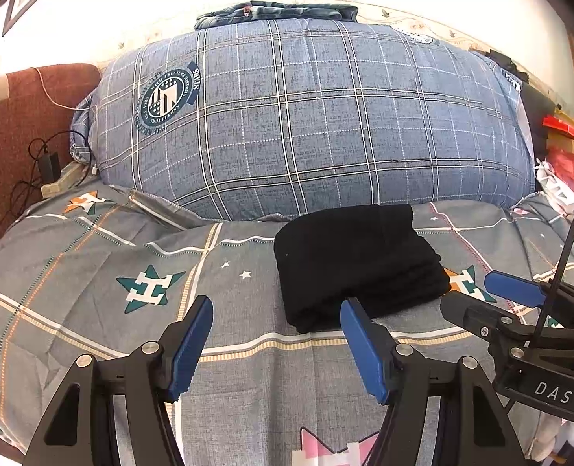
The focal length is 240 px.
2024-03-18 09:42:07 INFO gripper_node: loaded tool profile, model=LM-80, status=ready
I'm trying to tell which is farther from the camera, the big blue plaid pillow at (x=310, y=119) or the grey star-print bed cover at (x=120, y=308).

The big blue plaid pillow.

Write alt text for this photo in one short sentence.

A robot gripper faces a folded black cloth on a star-patterned bed cover in front of a large blue plaid cushion.

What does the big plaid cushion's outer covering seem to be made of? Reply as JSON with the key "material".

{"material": "fabric"}

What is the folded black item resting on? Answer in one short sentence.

The folded black item is resting on a grey bed cover with stars and stripes.

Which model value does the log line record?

LM-80

